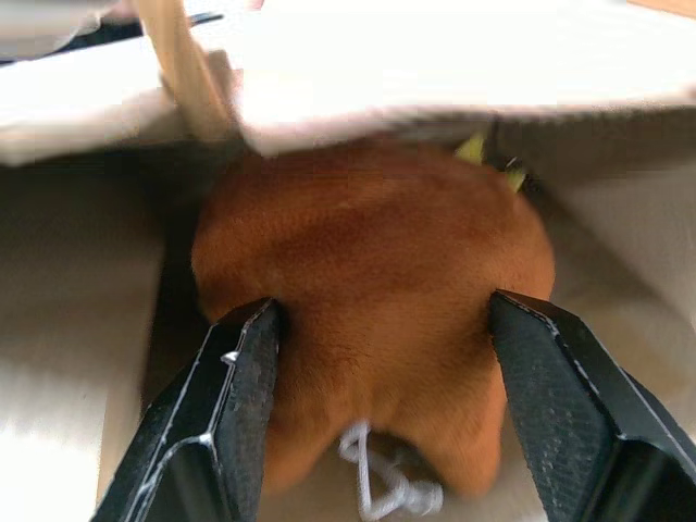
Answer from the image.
The brown plush toy at column 371, row 249 lies at roughly 9.3 centimetres from the camera.
Seen from the camera, the point at column 399, row 343 lies at a depth of 9.5 centimetres.
The photo places the point at column 250, row 388 at a depth of 7.7 centimetres.
The point at column 526, row 252 has a depth from the camera of 10.5 centimetres.
Out of the point at column 472, row 448 and the point at column 598, row 447, closest to the camera is the point at column 598, row 447.
